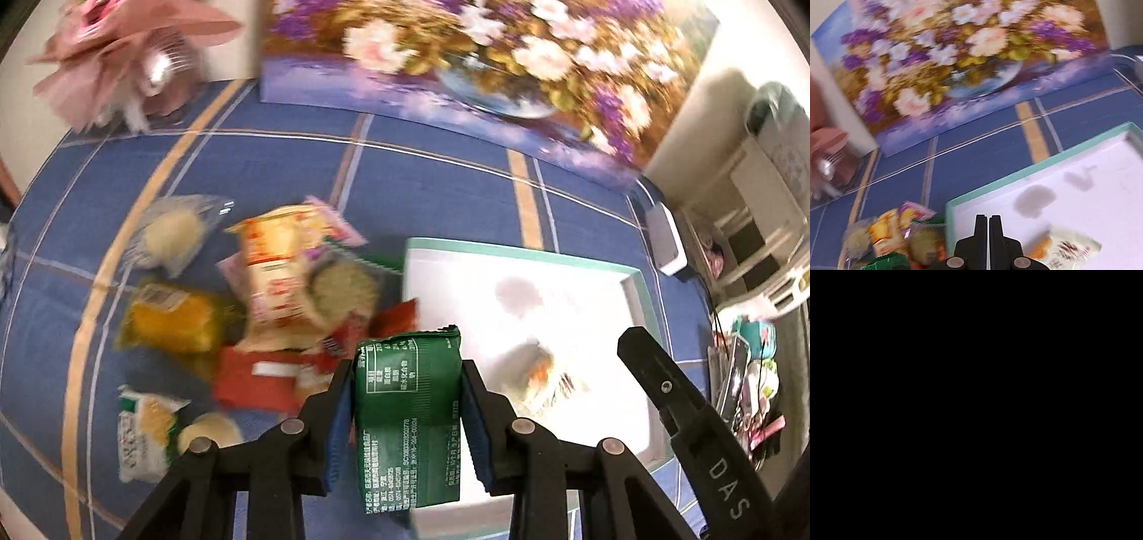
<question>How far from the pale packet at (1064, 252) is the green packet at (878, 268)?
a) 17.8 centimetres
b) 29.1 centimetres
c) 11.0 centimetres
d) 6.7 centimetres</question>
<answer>a) 17.8 centimetres</answer>
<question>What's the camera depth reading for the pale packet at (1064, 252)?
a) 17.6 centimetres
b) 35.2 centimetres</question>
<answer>a) 17.6 centimetres</answer>
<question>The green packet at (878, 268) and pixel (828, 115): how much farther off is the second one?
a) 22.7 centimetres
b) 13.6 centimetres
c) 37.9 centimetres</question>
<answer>c) 37.9 centimetres</answer>
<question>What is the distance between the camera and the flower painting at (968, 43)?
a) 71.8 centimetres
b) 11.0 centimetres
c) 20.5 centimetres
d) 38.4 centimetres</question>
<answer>d) 38.4 centimetres</answer>
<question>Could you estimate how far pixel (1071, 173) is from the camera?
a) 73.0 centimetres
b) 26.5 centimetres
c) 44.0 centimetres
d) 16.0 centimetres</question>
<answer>b) 26.5 centimetres</answer>
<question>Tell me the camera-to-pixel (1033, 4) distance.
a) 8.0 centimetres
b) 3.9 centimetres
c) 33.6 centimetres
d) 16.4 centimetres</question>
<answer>c) 33.6 centimetres</answer>
